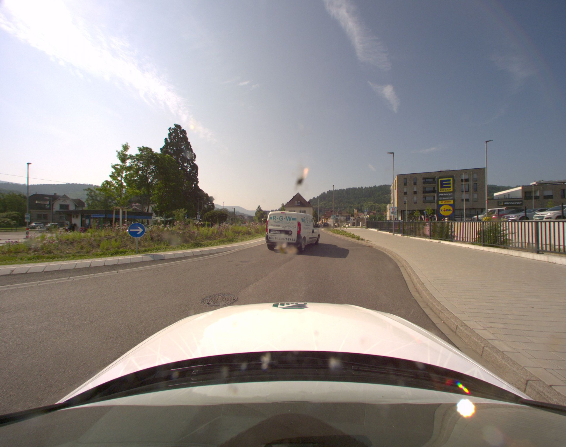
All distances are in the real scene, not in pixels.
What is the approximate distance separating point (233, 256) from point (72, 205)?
9781 cm

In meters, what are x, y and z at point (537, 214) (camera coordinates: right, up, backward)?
(20.15, 0.61, -17.06)

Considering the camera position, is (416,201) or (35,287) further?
(416,201)

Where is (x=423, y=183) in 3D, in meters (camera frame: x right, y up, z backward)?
(44.77, 12.54, -69.67)

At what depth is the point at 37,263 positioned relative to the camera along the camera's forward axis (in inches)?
277

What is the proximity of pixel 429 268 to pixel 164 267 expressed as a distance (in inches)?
319

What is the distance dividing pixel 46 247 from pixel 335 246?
1369 cm

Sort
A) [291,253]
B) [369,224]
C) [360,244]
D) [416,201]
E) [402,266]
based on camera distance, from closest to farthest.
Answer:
[402,266] < [291,253] < [360,244] < [369,224] < [416,201]

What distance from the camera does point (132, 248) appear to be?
10228 millimetres

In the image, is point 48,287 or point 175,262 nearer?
point 48,287

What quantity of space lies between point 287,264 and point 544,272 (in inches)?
266

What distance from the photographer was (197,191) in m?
58.6

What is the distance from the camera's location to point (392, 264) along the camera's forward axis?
23.8 feet

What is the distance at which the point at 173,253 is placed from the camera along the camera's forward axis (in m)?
8.41

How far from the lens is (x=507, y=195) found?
6731 cm

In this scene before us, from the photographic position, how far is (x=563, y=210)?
16.0 metres

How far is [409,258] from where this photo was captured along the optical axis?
776 centimetres

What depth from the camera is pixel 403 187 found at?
2824 inches

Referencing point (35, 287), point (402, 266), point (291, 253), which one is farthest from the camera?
point (291, 253)

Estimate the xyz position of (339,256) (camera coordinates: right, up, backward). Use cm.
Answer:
(221, -140, -883)

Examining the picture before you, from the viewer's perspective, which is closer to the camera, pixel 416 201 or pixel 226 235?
pixel 226 235

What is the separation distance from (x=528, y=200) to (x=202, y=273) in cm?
8934

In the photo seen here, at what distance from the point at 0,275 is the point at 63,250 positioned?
3887 millimetres
